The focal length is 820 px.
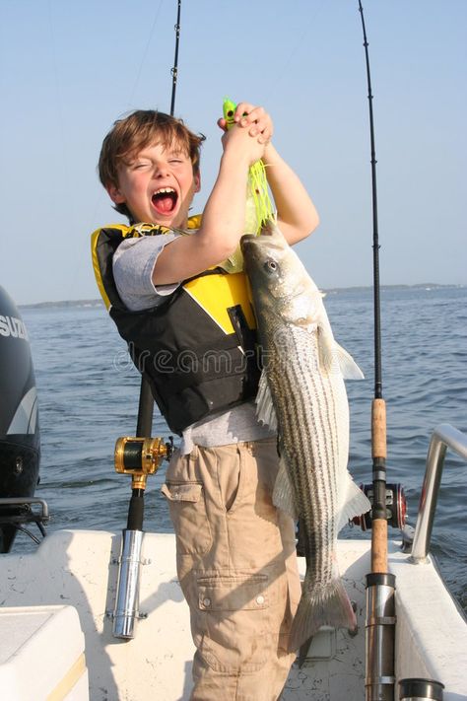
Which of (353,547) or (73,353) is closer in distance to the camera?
(353,547)

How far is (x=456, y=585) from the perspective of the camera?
6.24m

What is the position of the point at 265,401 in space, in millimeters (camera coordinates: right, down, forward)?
(114, 182, 2893)

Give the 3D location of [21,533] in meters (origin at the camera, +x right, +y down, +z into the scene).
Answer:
(-2.08, 1.80, 8.00)

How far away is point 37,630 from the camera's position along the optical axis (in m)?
2.53

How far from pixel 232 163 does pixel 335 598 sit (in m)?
1.56

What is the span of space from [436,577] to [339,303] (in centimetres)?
6021

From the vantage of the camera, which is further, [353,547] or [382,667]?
[353,547]

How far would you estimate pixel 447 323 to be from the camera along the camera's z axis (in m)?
28.8

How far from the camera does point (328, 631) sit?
402 centimetres

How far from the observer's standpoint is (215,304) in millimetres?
3004

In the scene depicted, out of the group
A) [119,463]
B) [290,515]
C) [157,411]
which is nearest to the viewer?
[290,515]

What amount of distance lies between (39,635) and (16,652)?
4.6 inches

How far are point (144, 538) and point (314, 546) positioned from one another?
5.19 ft

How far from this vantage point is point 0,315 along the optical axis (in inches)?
229

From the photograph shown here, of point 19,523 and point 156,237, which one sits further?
point 19,523

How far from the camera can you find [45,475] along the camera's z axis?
32.9 feet

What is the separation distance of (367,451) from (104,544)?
227 inches

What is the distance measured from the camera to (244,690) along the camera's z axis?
2801 mm

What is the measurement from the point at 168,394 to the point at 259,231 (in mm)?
698

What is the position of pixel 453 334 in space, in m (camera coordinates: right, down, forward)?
(6.54, -0.47, 24.22)

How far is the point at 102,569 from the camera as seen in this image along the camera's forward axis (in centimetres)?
431

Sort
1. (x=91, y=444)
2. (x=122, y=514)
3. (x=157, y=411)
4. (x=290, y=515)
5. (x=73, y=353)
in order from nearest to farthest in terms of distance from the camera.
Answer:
(x=290, y=515) < (x=122, y=514) < (x=91, y=444) < (x=157, y=411) < (x=73, y=353)
